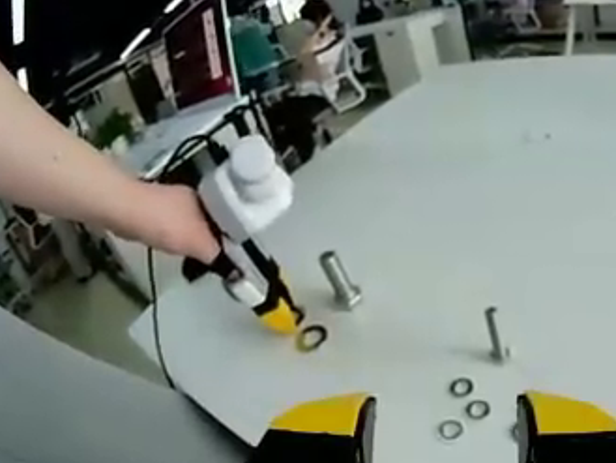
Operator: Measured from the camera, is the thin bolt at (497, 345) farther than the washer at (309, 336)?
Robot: no
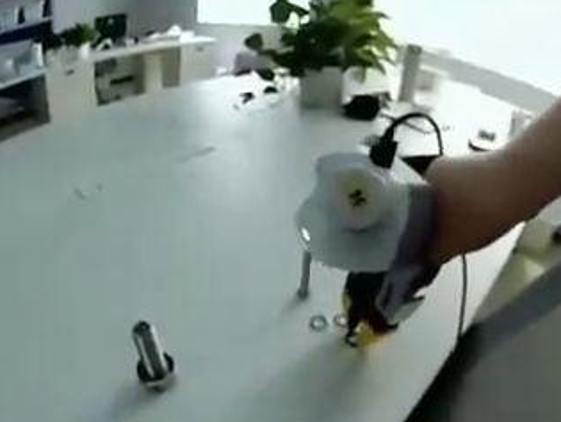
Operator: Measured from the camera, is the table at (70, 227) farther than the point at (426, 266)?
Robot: yes
